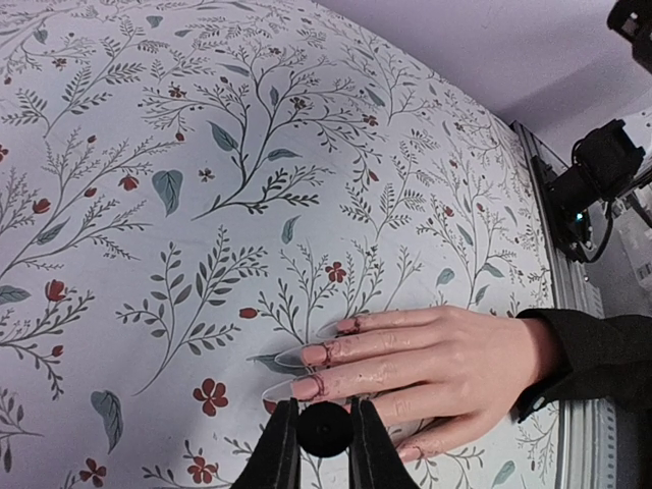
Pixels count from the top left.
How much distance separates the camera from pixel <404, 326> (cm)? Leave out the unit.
18.7
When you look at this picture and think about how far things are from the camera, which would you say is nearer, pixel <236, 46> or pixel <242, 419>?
pixel <242, 419>
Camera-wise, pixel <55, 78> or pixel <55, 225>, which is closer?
pixel <55, 225>
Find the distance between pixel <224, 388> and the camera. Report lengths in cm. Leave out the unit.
15.0
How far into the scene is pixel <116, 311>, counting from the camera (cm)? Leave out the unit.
14.5
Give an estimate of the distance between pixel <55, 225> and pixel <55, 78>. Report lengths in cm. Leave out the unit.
14.0
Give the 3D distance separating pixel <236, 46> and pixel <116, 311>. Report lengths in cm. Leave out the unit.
27.8
